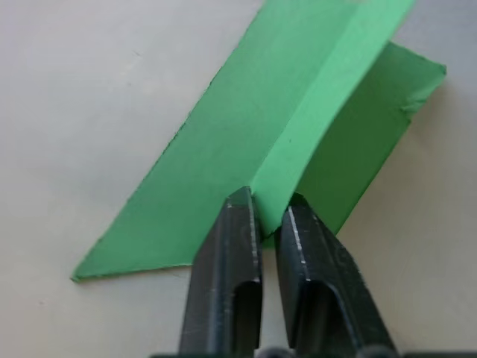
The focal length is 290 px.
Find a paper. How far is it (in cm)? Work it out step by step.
Position in the image: (254, 130)
Edge pixels: (195, 106), (347, 214)
Apparent size = √((347 − 195)² + (214 − 106)²) = 186 px
Physical size ≈ 7.3 cm
Distance from the camera = focal length × physical size ÷ apparent size = 290 × 7.3 ÷ 186 = 11.4 cm
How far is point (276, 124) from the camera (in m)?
0.112
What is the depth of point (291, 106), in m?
0.113
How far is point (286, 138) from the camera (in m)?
0.106
